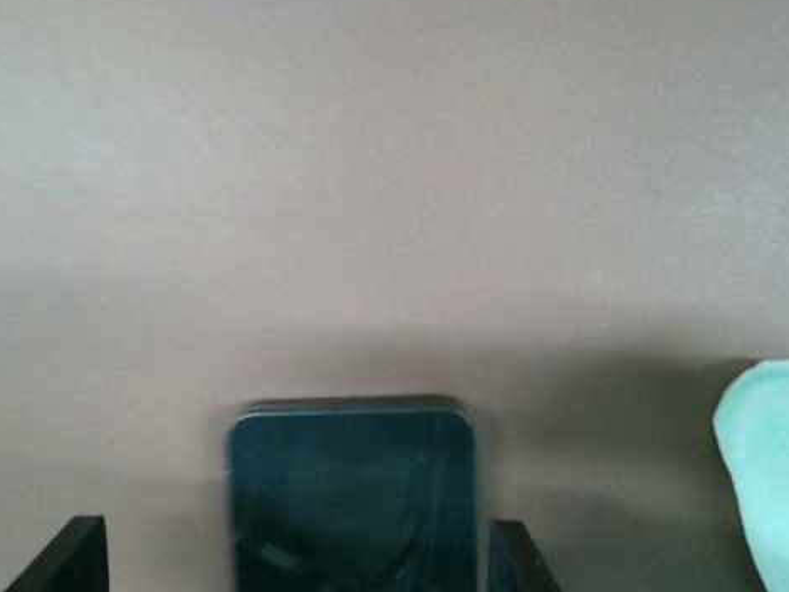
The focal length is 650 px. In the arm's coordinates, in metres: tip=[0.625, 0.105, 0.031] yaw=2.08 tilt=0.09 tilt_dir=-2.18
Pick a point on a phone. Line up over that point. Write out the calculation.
Phone: pixel (350, 540)
Spot straight below the gripper: (312, 501)
Error right in the image: about 0.011 m
Error up in the image: about -0.012 m
Image right, in the arm's axes = (cos(yaw), sin(yaw)) = (cos(2.08), sin(2.08)) = (-0.487, 0.873)
Image up, in the arm's axes = (-sin(yaw), cos(yaw)) = (-0.873, -0.487)
Move = error right * image right + error up * image up = 0.011 * (-0.487, 0.873) + (-0.012) * (-0.873, -0.487) = (0.005, 0.015) m
New position = tip + move = (0.625, 0.105) + (0.005, 0.015) = (0.630, 0.120) m
Distance to move = sqrt(0.005^2 + 0.015^2) = 0.016 m
Lined up before moving (within 0.02 m)? 0.016 < 0.02, so yes
